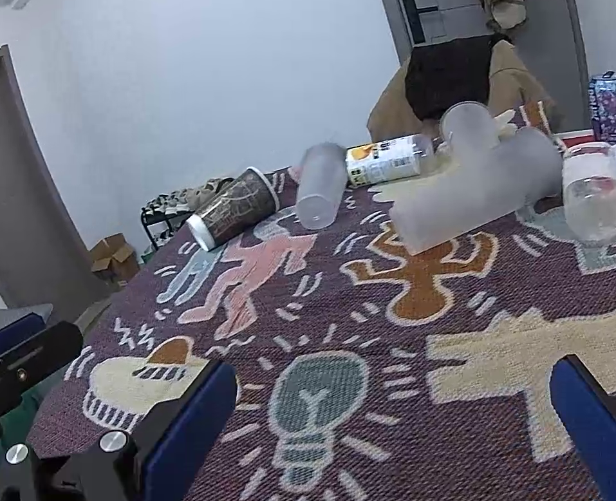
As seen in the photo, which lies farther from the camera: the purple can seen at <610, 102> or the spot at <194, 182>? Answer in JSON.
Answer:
{"result": "spot at <194, 182>"}
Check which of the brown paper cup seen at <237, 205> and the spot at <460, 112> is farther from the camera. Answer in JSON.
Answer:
{"result": "brown paper cup seen at <237, 205>"}
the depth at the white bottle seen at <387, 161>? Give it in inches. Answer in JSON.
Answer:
{"result_in": 22.7}
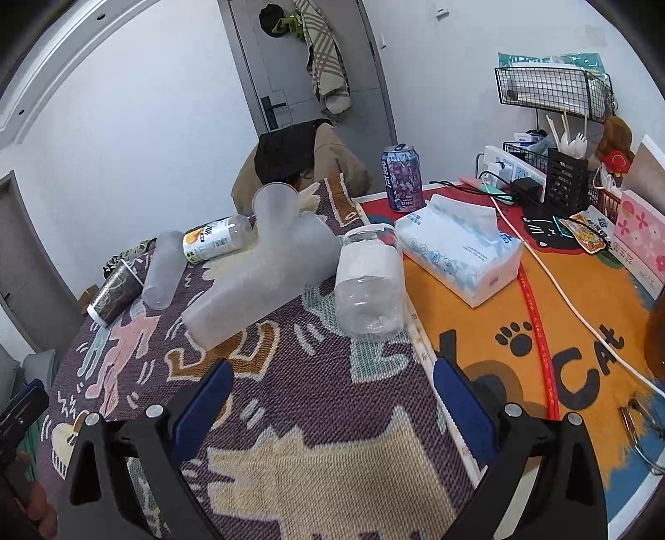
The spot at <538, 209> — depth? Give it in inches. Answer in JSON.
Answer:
{"result_in": 13.7}
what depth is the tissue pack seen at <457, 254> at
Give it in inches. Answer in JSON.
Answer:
{"result_in": 9.1}
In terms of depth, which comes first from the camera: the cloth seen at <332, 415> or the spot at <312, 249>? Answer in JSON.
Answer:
{"result": "cloth seen at <332, 415>"}
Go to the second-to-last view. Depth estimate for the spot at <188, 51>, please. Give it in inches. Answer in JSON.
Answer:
{"result_in": 73.7}
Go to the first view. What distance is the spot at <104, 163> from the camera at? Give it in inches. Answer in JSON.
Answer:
{"result_in": 93.4}
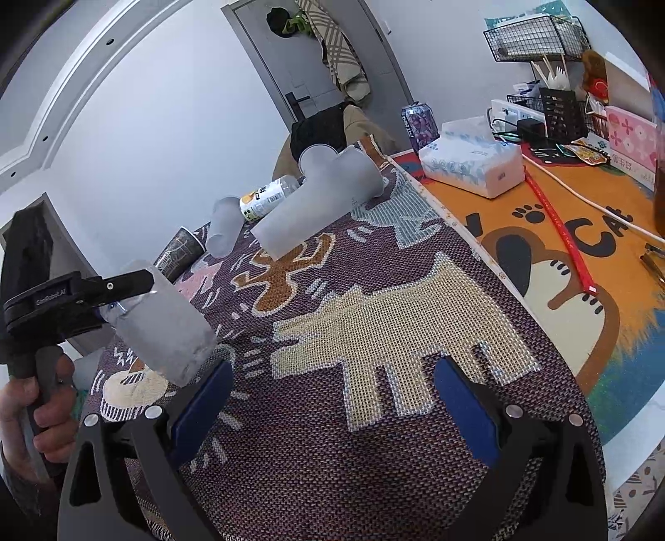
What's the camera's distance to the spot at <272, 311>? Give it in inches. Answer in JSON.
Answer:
{"result_in": 10.4}
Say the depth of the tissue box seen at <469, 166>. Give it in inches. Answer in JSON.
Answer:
{"result_in": 10.1}
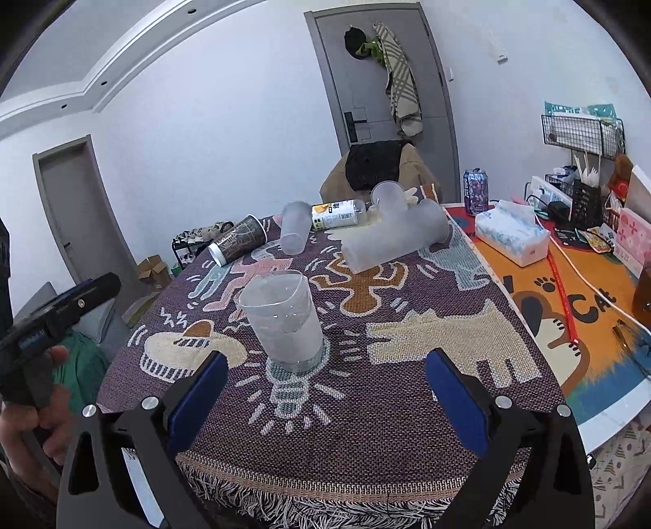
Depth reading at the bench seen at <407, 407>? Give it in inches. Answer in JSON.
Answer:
{"result_in": 8.1}
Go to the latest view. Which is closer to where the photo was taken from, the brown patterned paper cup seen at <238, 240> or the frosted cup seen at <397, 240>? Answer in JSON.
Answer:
{"result": "frosted cup"}
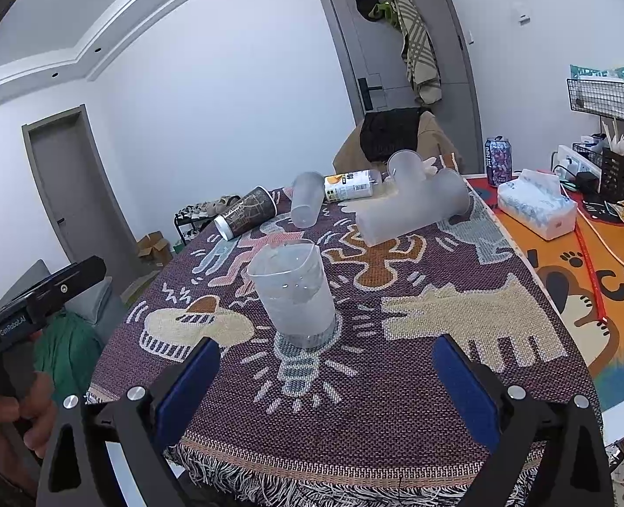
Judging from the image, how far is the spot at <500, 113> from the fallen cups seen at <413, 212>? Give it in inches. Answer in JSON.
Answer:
{"result_in": 55.4}
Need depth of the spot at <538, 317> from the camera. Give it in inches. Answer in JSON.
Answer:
{"result_in": 7.8}
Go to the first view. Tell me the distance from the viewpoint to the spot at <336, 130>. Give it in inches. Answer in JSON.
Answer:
{"result_in": 75.9}
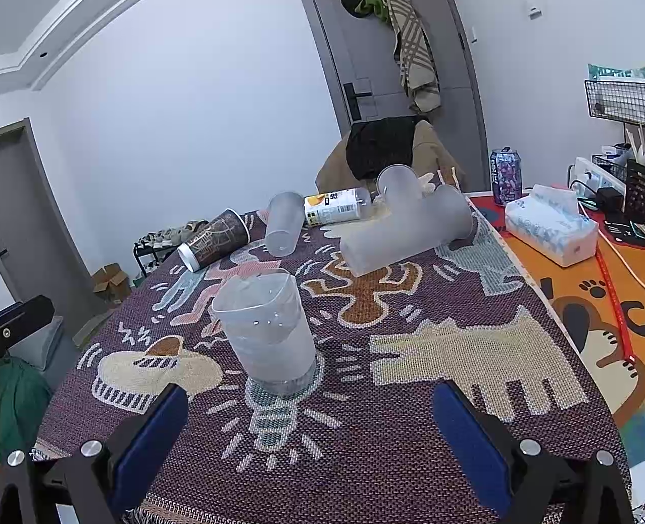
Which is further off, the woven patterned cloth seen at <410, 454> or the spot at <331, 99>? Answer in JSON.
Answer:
{"result": "spot at <331, 99>"}
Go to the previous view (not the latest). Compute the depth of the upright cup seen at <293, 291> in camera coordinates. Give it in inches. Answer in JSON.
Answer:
{"result_in": 9.3}
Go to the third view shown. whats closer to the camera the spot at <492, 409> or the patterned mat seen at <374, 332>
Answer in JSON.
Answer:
{"result": "spot at <492, 409>"}
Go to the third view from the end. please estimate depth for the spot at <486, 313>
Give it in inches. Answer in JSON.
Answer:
{"result_in": 10.6}
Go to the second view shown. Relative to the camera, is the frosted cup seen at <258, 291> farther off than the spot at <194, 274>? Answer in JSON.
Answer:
{"result": false}
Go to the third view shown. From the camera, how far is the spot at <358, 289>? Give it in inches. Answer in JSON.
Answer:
{"result_in": 9.1}
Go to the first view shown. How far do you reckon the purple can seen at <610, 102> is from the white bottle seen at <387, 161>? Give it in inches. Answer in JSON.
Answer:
{"result_in": 13.9}
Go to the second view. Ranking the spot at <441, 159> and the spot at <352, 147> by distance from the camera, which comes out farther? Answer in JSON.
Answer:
{"result": "spot at <352, 147>"}
